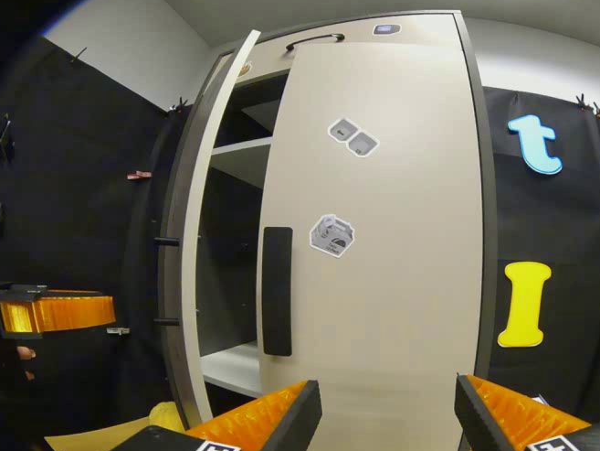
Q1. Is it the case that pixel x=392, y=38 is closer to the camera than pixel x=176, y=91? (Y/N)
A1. Y

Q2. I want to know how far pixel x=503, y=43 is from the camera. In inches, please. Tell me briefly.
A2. Pixel x=503, y=43 appears at a camera distance of 36.9 inches.

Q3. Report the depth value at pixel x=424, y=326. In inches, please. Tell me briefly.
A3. The picture puts pixel x=424, y=326 at a depth of 10.7 inches.

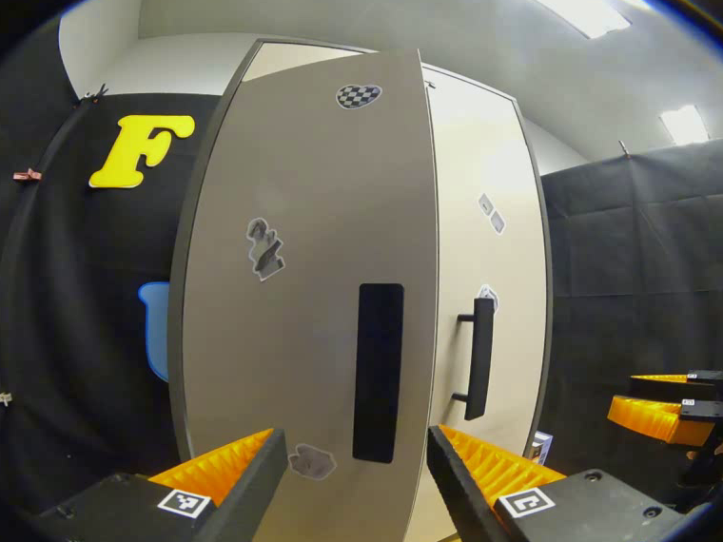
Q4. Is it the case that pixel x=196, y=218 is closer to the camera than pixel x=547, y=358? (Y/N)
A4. Y

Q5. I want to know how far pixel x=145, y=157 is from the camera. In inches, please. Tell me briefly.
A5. Pixel x=145, y=157 appears at a camera distance of 27.7 inches.

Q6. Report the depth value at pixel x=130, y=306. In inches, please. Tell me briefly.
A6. The picture puts pixel x=130, y=306 at a depth of 26.0 inches.

